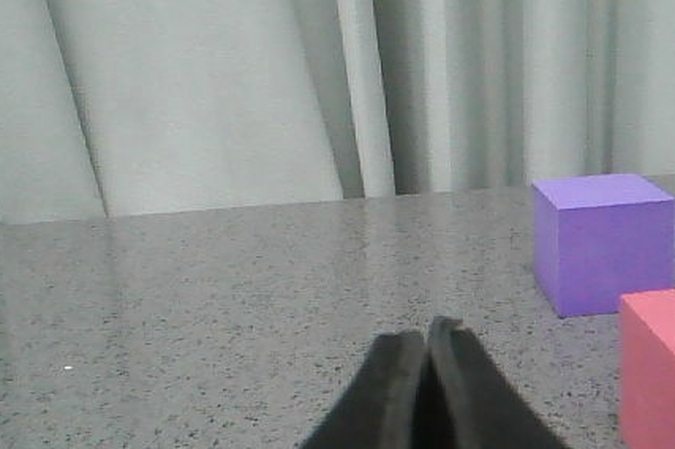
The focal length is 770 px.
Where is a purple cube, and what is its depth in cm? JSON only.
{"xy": [604, 230], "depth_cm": 39.5}
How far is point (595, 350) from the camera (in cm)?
37.0
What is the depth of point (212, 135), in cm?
64.8
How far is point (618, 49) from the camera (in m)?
0.683
